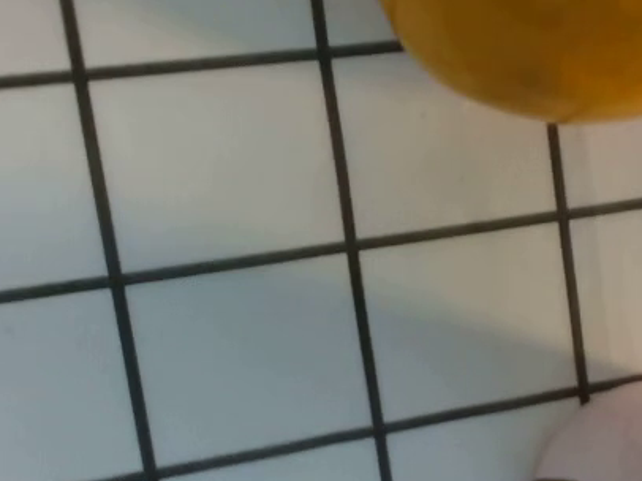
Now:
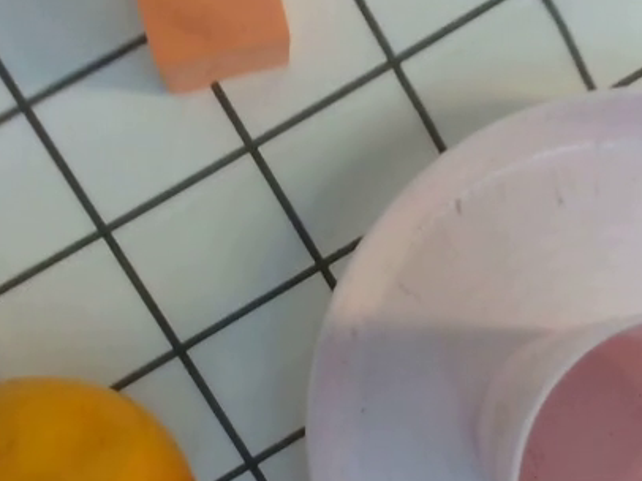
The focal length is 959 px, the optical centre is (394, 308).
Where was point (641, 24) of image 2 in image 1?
out of view
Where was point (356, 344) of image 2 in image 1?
out of view
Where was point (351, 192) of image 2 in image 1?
out of view
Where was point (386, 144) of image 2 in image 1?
out of view
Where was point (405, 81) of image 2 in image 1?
out of view
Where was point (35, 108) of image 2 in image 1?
out of view
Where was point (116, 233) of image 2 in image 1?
out of view
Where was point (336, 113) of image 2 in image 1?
out of view
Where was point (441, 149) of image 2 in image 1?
out of view
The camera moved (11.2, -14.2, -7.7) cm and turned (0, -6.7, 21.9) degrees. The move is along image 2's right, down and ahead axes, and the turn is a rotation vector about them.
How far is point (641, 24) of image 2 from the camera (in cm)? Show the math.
Match in image 1: out of view, so can't triangulate
Depth by eye: about 29.5 cm
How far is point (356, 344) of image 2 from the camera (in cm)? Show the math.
Match in image 1: out of view, so can't triangulate
Depth by eye: about 28.0 cm
